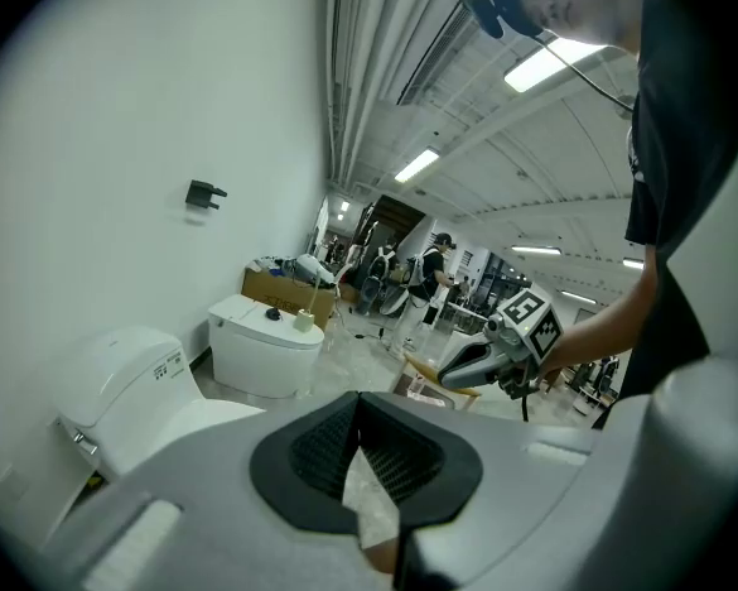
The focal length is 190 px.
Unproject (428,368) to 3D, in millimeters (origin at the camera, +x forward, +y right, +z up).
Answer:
(785, 261, -315)

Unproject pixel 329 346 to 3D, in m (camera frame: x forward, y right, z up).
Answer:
(2.115, -0.447, -0.590)

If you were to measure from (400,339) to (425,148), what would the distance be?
2.501 m

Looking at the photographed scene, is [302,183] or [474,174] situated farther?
[474,174]

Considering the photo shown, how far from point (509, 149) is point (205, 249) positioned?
3.170 metres

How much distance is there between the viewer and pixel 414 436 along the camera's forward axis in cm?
6.4

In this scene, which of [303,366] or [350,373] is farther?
[350,373]

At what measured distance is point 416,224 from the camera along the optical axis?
4857mm

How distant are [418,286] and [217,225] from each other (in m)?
2.193

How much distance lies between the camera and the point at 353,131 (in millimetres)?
2128

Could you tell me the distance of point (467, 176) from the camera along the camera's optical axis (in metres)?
2.711

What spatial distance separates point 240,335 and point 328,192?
4425mm

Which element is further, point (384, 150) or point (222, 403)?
point (384, 150)

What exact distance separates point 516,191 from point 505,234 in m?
1.805

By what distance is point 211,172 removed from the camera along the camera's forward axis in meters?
0.639

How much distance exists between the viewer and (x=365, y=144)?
2795mm

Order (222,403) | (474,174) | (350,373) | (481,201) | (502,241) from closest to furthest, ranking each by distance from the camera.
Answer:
(222,403) < (350,373) < (474,174) < (481,201) < (502,241)

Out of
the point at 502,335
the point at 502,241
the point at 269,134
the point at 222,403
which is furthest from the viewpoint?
the point at 502,241

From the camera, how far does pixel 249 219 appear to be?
48.84 inches

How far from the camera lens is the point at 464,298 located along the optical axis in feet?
15.007

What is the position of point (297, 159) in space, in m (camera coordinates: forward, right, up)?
(1.711, -0.750, 1.464)

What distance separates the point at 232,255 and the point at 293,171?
1.226 m

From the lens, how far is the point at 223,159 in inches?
26.92
